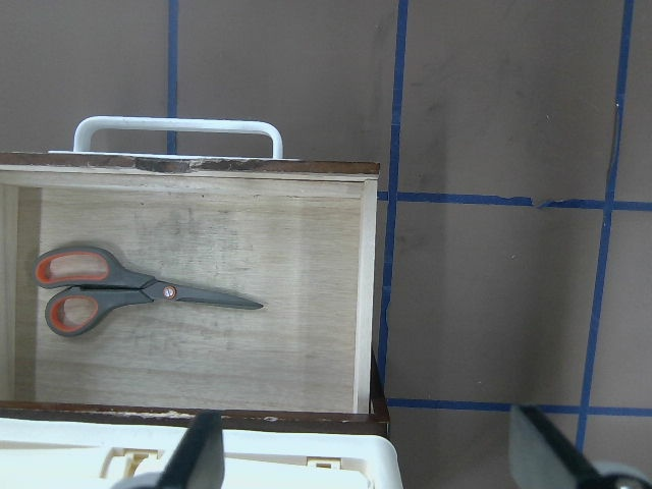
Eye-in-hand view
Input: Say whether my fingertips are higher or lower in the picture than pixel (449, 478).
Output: Higher
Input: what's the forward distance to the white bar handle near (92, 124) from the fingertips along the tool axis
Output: 23.0 cm
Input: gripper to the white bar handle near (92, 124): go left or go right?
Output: Left
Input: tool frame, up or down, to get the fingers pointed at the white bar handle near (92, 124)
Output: Up
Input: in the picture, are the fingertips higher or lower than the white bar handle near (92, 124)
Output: Lower
